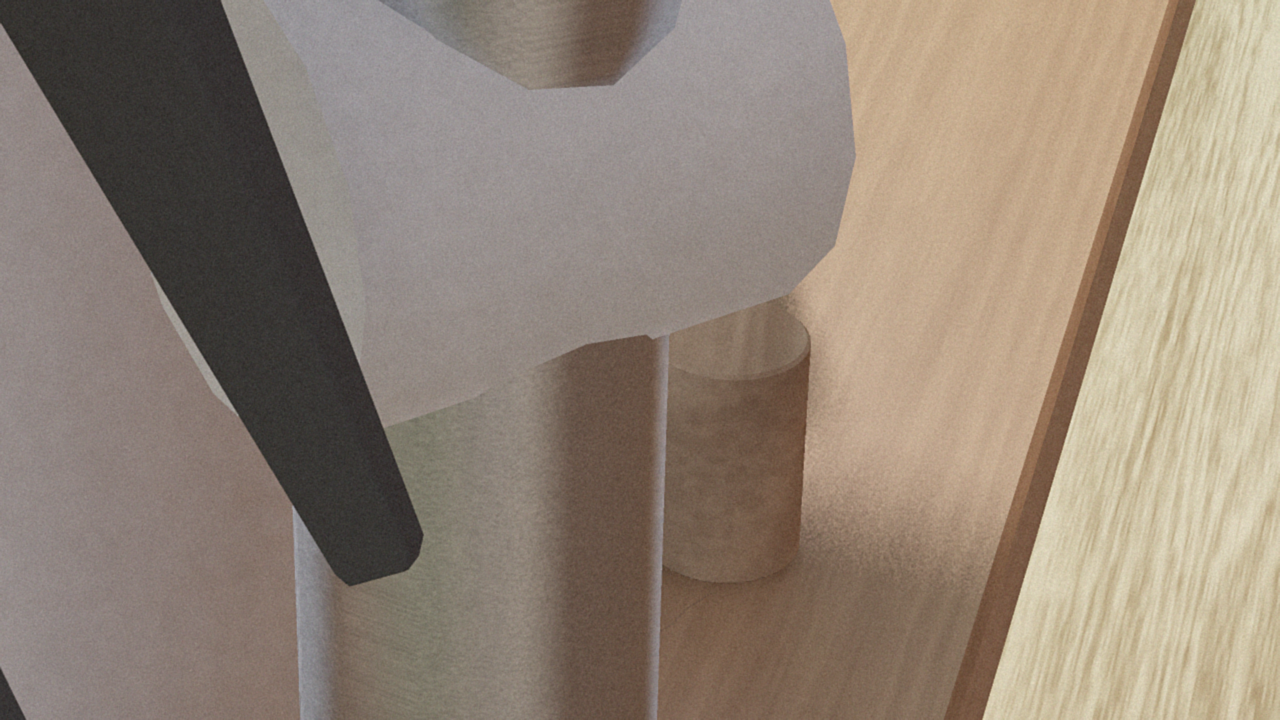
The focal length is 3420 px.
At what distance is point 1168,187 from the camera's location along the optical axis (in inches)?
107.15

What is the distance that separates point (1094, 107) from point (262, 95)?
44.3cm

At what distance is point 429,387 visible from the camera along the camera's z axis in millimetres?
366

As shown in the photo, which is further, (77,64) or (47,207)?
(47,207)

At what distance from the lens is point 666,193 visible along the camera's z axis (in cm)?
36.7

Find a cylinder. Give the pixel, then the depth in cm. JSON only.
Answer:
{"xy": [735, 445], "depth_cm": 59.4}

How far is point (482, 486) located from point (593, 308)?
0.089ft

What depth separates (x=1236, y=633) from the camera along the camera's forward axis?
2204 millimetres

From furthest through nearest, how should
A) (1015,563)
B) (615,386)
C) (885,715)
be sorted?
1. (1015,563)
2. (885,715)
3. (615,386)

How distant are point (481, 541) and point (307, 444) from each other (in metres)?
0.068

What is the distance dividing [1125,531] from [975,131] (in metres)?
1.568

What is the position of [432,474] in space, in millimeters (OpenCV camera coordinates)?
(-23, 13, 384)

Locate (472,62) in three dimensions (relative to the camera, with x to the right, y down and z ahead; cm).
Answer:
(-1.7, -3.1, 35.4)

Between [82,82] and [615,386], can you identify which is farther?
[615,386]

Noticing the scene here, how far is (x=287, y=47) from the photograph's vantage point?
348 mm

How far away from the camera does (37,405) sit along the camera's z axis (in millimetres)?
454

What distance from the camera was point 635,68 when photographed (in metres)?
0.363

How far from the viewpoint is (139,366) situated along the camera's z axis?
0.477m
